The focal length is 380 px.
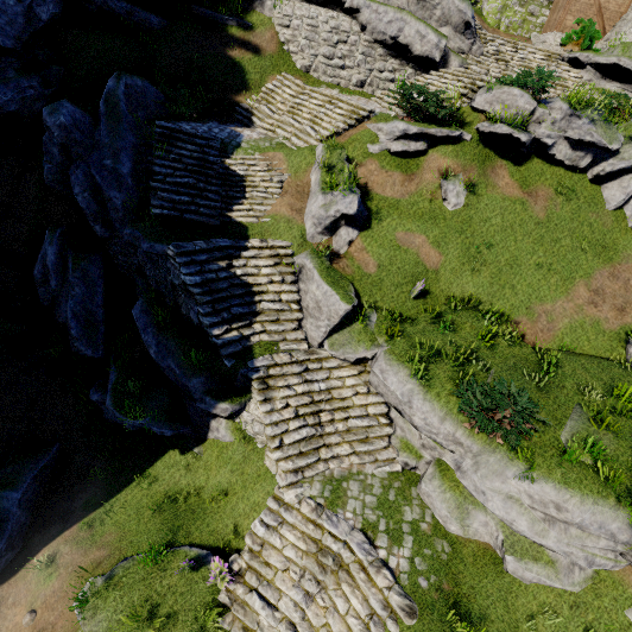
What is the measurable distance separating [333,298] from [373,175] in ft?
19.4

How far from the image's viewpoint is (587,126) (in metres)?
14.1

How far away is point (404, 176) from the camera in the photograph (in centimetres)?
1481

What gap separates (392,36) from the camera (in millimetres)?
18012

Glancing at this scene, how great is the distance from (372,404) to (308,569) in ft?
15.7

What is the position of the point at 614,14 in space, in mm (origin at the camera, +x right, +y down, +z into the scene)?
(15632, -15657, 20705)

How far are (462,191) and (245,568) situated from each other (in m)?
14.2

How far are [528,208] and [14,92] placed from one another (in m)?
18.5

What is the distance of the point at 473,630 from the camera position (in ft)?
25.0

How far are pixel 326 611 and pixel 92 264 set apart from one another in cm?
1268

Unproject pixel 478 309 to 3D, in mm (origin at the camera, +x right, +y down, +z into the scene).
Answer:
(5677, -191, 13244)

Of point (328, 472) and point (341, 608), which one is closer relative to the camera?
point (341, 608)

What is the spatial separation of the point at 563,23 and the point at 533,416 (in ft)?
76.4

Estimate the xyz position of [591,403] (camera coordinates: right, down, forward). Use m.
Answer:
(7.58, 2.43, 10.19)

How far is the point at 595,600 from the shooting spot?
782 cm

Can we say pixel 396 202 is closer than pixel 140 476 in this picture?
No

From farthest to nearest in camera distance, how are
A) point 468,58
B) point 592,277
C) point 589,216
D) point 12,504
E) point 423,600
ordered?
1. point 468,58
2. point 589,216
3. point 592,277
4. point 12,504
5. point 423,600

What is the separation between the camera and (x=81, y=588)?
8571mm

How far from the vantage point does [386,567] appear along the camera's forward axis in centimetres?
852

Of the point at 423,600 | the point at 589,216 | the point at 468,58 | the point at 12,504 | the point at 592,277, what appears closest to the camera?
the point at 423,600

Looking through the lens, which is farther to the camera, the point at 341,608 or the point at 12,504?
the point at 12,504

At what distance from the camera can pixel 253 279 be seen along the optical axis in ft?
41.2

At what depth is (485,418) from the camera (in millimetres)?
8839
